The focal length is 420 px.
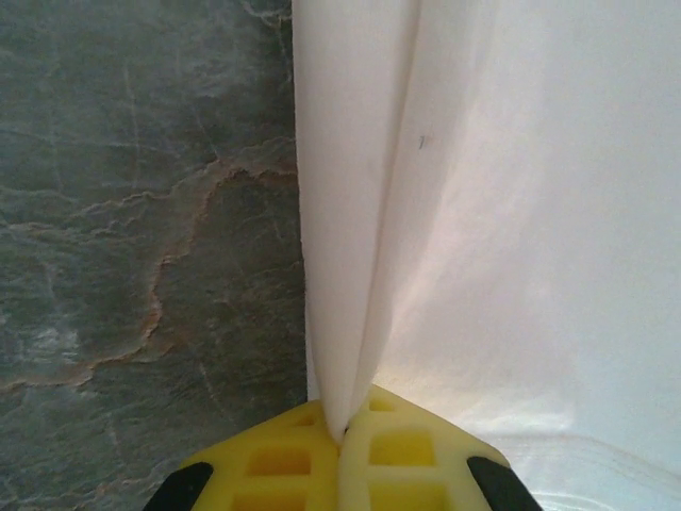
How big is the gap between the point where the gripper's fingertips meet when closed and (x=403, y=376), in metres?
0.027

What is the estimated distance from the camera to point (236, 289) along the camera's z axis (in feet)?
0.320

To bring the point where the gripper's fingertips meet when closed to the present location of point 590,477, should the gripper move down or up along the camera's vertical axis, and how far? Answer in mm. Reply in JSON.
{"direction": "down", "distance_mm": 40}

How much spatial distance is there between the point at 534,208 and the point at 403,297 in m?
0.044

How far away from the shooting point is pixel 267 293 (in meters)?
0.100

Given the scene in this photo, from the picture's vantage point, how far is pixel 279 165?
9.4 centimetres

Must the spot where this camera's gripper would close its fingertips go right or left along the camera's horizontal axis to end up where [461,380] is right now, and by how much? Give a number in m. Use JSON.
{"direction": "right", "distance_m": 0.035}

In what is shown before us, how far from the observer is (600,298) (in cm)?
12.8

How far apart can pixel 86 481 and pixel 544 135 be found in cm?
14.3

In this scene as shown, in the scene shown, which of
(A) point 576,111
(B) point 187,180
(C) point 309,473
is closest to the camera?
(C) point 309,473

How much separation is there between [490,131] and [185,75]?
0.073 m

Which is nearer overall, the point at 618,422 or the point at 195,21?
the point at 195,21

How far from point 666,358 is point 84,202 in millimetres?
178

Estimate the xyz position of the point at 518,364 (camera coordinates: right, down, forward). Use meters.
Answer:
(0.055, 0.032, 0.124)

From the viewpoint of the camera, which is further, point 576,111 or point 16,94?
point 576,111

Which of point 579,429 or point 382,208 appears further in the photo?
point 579,429

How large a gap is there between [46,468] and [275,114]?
94mm

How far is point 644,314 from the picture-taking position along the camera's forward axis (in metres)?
0.134

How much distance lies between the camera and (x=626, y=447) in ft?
0.468

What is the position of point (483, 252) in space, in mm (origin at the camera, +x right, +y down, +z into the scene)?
(40, -1, 113)

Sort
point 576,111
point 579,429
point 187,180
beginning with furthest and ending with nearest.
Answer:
point 579,429
point 576,111
point 187,180

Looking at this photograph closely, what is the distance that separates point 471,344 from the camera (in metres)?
0.118

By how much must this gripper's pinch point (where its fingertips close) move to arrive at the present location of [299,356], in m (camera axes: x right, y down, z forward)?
(-0.010, -0.009, 0.013)

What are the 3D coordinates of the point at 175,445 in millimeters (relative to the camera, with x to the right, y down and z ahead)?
(-39, 46, 102)

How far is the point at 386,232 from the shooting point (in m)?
0.105

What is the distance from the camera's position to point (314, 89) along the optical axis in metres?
0.093

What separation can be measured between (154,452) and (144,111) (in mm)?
79
